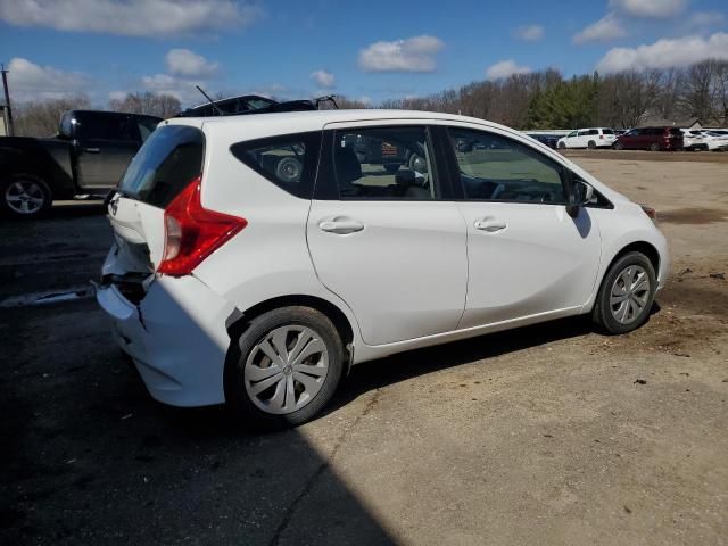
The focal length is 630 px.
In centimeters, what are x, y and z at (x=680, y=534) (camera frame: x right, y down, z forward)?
(133, 110, 263)

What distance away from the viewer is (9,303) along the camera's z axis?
6105mm

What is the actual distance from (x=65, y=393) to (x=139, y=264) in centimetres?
115

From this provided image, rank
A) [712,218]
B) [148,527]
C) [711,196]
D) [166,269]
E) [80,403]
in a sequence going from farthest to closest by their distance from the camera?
[711,196]
[712,218]
[80,403]
[166,269]
[148,527]

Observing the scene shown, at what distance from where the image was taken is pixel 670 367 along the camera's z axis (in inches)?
171

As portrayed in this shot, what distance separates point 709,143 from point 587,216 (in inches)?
1827

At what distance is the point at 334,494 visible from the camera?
297 cm

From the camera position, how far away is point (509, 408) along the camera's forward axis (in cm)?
378

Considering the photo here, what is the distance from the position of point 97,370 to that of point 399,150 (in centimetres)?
264

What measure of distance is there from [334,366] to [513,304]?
138cm

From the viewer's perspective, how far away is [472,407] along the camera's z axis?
381 cm

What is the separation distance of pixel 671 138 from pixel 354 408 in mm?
47190

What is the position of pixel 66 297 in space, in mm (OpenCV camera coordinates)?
(-2991, 246, 6285)

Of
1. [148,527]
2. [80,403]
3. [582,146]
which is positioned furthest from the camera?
[582,146]

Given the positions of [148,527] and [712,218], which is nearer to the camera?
[148,527]

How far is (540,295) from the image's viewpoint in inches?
173

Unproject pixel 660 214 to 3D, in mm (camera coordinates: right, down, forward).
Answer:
(5692, -1125, 12008)

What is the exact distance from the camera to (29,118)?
50.3m

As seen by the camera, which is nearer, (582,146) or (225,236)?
(225,236)

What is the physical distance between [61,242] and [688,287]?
27.0 feet

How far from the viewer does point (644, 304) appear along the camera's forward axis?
5.05 meters

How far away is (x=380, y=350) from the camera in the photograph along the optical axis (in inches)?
151

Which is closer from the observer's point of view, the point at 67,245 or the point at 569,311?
the point at 569,311
